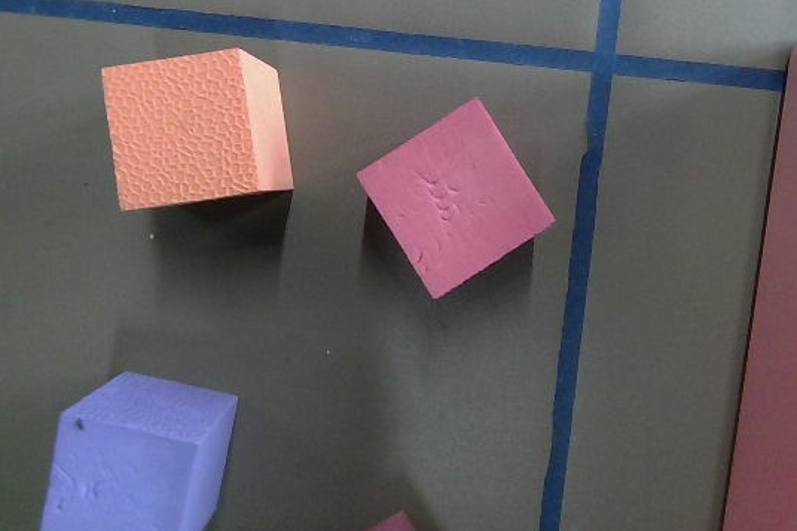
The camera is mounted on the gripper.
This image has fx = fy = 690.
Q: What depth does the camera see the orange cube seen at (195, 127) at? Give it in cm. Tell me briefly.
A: 28.5cm from the camera.
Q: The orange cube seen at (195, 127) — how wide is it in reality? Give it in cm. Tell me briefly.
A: That'd be about 7.9cm.
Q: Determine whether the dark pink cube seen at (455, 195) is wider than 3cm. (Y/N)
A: Y
